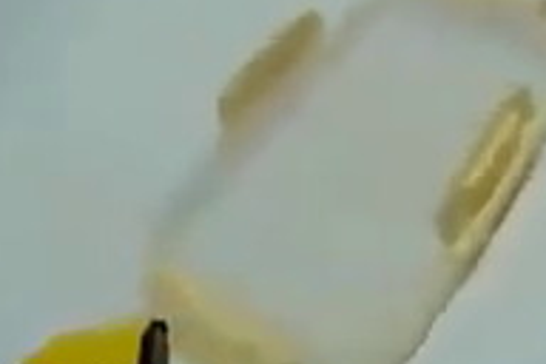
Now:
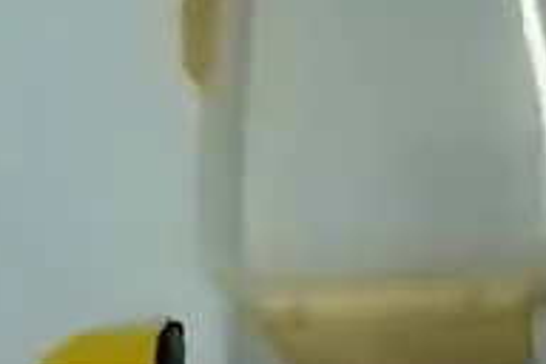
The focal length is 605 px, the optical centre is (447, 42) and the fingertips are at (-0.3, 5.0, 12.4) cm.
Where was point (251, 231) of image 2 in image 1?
[188, 237]
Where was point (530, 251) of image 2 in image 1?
[329, 349]
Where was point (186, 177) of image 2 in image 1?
[177, 179]
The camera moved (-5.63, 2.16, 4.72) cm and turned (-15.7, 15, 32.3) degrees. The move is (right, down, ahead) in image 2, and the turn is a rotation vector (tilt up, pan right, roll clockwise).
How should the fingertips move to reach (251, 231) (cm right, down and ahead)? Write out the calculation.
Match in image 1: (188, 237)
Lens distortion: noticeable, but triangulation still works here
Corrected for the turn = (188, 237) rotated by (15.7, -15, -32.3) degrees = (128, 241)
Disparity in x = 128 - 251 = -123 px
Pixels from centre = 128 - 447 = -319 px
Depth = (focal length * move right - pixels from centre * move ahead) / disparity = (605 * (-5.63) - (-319) * 4.72) / (-123) = (-3406.15 - (-1505.68)) / (-123) = -1900.47 / (-123) = 15.5 cm
Right of the camera: about -5.4 cm
Down from the camera: about 5.2 cm
From the fingertips = (right, down, depth) - fingertips = (-5.4, 5.2, 15.5) - (-0.3, 5.0, 12.4) = (-5.1, 0.2, 3.1) cm
Between the fingers? no
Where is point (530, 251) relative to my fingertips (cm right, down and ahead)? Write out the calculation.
Match in image 1: (329, 349)
Lens distortion: noticeable, but triangulation still works here
Corrected for the turn = (329, 349) rotated by (15.7, -15, -32.3) degrees = (317, 234)
Disparity in x = 317 - 530 = -213 px
Pixels from centre = 317 - 447 = -130 px
Depth = (focal length * move right - pixels from centre * move ahead) / disparity = (605 * (-5.63) - (-130) * 4.72) / (-213) = (-3406.15 - (-613.6)) / (-213) = -2792.55 / (-213) = 13.1 cm
Right of the camera: about 1.9 cm
Down from the camera: about 4.8 cm
From the fingertips = (right, down, depth) - fingertips = (1.9, 4.8, 13.1) - (-0.3, 5.0, 12.4) = (2.2, -0.2, 0.7) cm
Between the fingers? maybe
